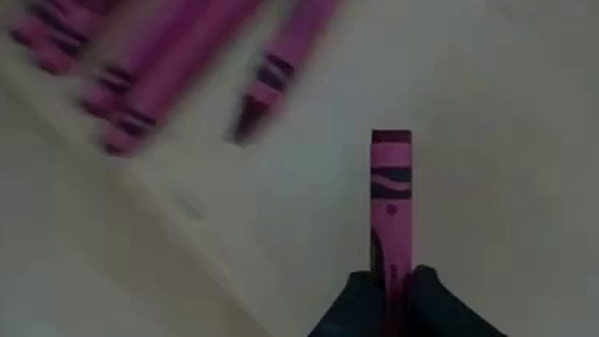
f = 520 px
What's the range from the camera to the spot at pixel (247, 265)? Approximately 5.0 inches
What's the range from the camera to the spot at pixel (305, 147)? Approximately 4.8 inches
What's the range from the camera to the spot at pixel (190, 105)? Approximately 5.1 inches
